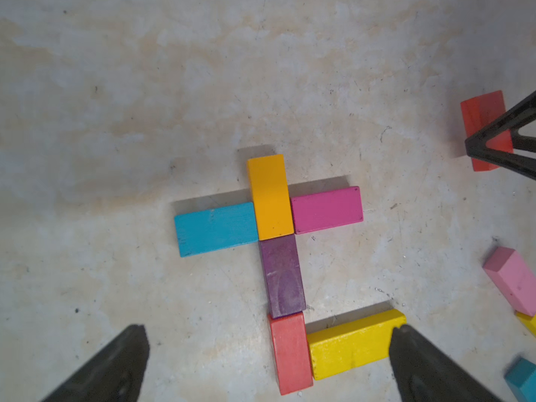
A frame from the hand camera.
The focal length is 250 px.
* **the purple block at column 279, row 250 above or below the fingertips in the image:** above
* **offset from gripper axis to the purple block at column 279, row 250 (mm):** right 15, down 43
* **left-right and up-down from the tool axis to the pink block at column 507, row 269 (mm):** right 232, down 83
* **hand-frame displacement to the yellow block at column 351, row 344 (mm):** right 76, down 114, forward 69
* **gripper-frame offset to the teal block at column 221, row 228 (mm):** left 29, down 24, forward 93
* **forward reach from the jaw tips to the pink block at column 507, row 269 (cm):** 11.6
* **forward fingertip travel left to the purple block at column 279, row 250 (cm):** 9.4
